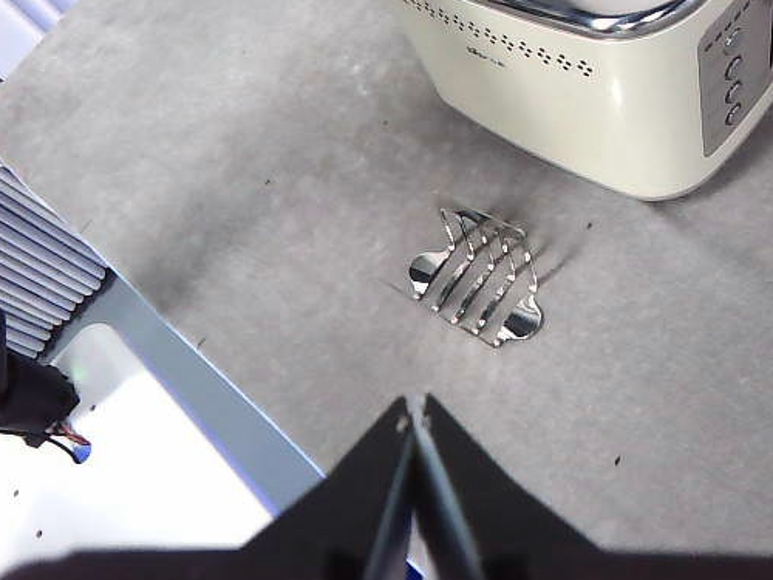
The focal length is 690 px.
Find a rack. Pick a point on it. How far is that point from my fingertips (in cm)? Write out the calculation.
Where the fingertips would meet: pixel (421, 446), depth ≈ 12.3 cm
Rack: pixel (480, 276), depth ≈ 50.3 cm
Ahead = object depth − fingertip depth = 50.3 − 12.3 = 38.0 cm
Right of the fingertips ≈ 4.6 cm
Down from the fingertips ≈ -3.2 cm
Total distance = √(ahead² + right² + down²) = √(38.0² + 4.6² + (-3.2)²) = 38.4 cm
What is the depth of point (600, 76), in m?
0.364
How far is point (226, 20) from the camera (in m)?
0.742
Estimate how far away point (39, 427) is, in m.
0.596
